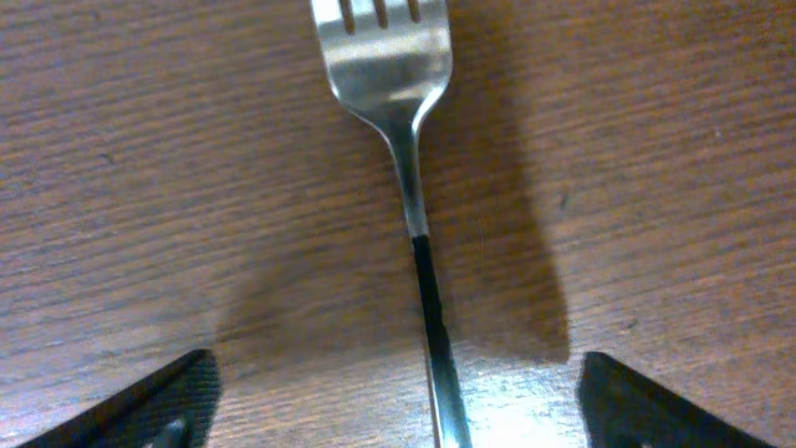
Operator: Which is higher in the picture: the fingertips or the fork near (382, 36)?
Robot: The fork near (382, 36).
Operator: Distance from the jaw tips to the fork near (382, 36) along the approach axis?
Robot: 1.5 centimeters forward.
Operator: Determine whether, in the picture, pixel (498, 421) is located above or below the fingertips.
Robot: Below.
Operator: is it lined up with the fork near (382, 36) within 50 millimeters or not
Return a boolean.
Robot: false
